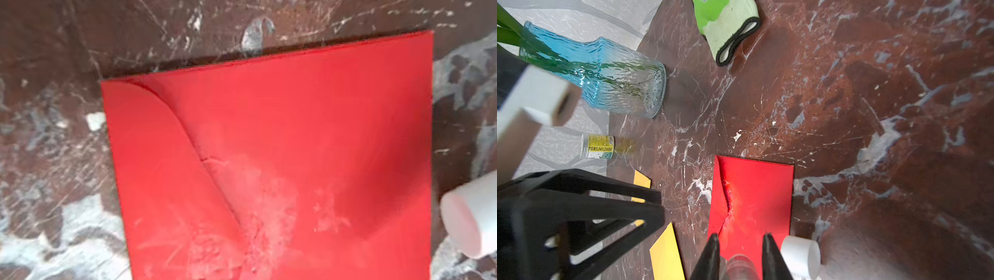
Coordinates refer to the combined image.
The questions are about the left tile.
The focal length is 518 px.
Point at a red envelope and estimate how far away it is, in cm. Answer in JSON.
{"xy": [283, 213], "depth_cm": 17.3}
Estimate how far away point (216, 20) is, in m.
0.155
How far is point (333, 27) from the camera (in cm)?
16.7
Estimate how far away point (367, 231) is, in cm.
18.7
